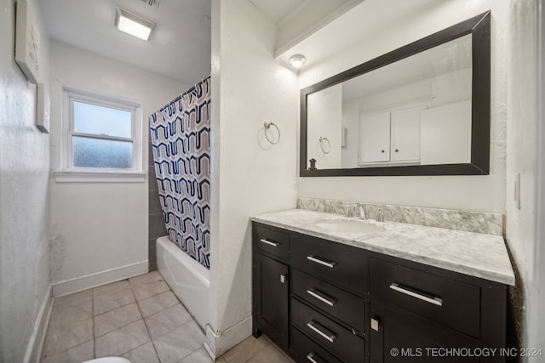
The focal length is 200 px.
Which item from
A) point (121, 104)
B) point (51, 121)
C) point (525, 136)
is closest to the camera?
point (525, 136)

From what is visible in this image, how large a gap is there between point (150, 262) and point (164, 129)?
1.64 meters

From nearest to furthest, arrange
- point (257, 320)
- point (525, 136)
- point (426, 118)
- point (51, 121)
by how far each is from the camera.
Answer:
point (525, 136)
point (426, 118)
point (257, 320)
point (51, 121)

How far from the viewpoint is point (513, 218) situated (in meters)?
0.79

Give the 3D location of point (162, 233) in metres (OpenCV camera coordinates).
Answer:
(-1.43, 0.67, 2.60)

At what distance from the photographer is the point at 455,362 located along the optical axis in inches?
26.6

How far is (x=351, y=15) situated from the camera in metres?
1.23

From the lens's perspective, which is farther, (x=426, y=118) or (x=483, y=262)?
(x=426, y=118)

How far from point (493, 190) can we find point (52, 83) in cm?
347

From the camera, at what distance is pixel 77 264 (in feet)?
6.73

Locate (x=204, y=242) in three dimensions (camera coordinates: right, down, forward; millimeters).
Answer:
(-579, 525, 1721)

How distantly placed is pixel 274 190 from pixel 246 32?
1.18 metres

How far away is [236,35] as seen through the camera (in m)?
1.37

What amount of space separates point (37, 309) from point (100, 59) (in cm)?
232

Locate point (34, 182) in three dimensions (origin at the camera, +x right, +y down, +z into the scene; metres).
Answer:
(-1.50, 0.01, 1.26)

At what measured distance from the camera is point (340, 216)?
4.94 feet

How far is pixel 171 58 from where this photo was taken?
217cm

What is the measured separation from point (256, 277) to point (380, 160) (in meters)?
1.20

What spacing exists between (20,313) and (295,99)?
216 cm

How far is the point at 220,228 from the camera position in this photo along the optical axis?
4.35ft

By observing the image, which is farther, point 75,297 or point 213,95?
point 75,297

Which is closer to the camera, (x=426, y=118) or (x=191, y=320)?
(x=426, y=118)

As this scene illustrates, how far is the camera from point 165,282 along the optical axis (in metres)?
2.25
